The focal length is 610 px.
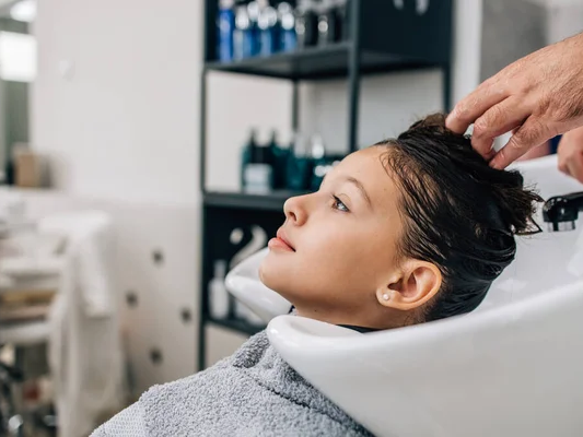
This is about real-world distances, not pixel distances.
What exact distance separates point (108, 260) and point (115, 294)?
0.45 ft

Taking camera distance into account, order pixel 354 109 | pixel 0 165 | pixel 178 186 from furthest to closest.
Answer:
pixel 0 165 > pixel 178 186 > pixel 354 109

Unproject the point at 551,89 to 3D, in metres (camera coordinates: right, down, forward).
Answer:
(0.28, -0.14, 0.65)

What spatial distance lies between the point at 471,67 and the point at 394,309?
1.24 m

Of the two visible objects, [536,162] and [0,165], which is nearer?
[536,162]

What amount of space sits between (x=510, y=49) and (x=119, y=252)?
2.17 meters

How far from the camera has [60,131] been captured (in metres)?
3.80

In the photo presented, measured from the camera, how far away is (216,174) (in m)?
2.61

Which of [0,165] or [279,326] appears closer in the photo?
[279,326]

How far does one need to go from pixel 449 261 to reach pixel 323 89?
63.3 inches

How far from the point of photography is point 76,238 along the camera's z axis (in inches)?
92.4

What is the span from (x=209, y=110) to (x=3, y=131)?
3058 mm

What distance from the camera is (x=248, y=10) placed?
208cm

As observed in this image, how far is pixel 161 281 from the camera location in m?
2.83

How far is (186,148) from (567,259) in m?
2.14

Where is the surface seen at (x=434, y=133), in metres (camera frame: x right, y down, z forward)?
(0.18, -0.11, 0.77)

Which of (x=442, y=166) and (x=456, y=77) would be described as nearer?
(x=442, y=166)

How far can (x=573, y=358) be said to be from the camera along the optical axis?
476 millimetres

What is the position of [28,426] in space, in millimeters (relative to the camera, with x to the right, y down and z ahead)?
(-1071, 851, 2526)

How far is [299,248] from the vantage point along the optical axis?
2.43 ft

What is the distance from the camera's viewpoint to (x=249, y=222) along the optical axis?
227cm

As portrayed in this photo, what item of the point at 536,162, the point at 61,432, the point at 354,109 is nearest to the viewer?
the point at 536,162

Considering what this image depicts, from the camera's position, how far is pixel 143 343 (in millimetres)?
2961
